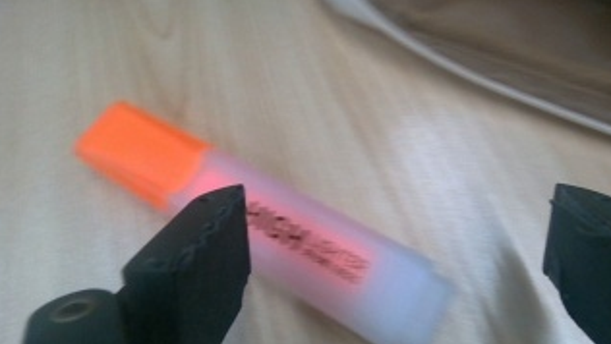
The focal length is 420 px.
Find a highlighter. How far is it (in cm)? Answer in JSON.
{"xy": [356, 275], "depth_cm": 10.8}
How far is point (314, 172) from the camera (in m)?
0.133
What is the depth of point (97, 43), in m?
0.164
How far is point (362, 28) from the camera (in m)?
0.158
